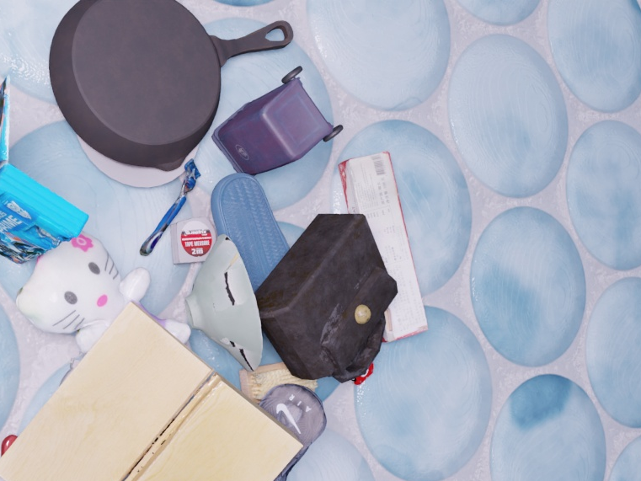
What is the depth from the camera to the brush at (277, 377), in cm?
105.9
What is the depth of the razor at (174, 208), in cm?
100.4
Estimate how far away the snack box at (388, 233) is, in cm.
114.3
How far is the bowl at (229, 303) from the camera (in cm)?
95.7
